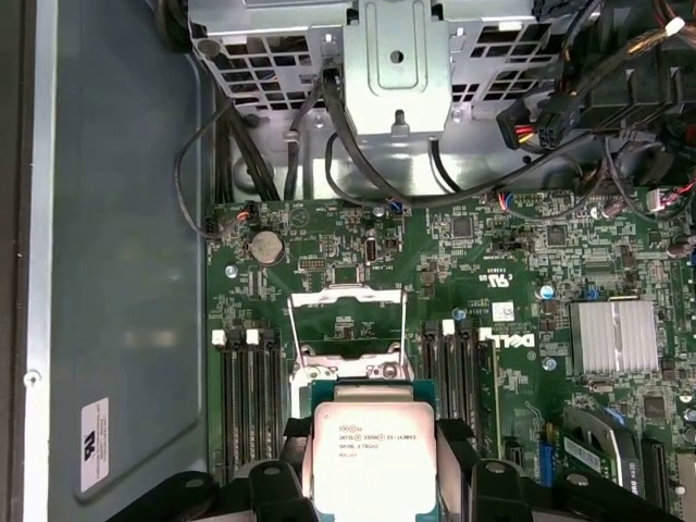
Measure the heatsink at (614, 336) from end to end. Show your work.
True size ≈ 4.6 cm
Edge pixels: (573, 339), (656, 335)
Size in pixels = √((656 - 573)² + (339 - 335)²) = 83 px
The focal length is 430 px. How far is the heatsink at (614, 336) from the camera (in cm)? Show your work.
Depth = focal length × true size / size in pixels = 430 × 4.6 / 83 = 23.8 cm
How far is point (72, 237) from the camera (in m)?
0.15
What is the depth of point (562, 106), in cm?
18.4
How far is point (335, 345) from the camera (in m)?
0.27
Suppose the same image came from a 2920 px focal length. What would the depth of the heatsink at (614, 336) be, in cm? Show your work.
Depth = focal length × true size / size in pixels = 2920 × 4.6 / 83 = 161.8 cm
